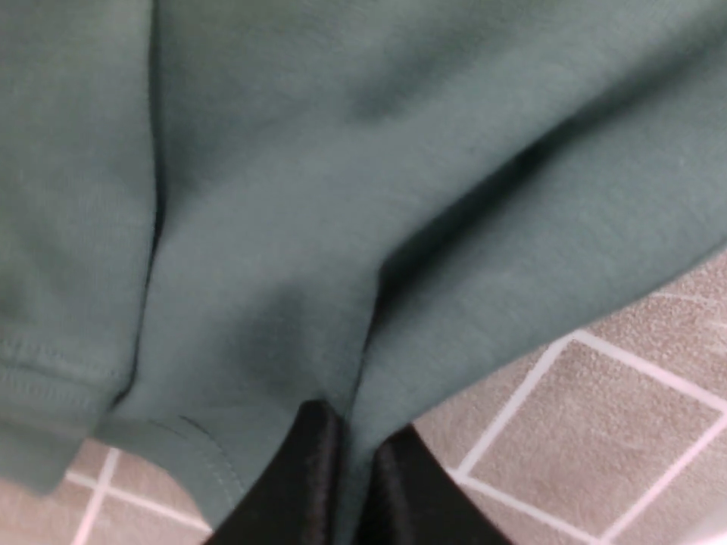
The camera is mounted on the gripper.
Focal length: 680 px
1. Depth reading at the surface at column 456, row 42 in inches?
4.7 inches.
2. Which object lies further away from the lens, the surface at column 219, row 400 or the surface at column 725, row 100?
The surface at column 219, row 400.
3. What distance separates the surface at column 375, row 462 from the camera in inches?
3.7 inches.
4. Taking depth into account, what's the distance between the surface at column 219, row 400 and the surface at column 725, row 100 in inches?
4.4 inches.
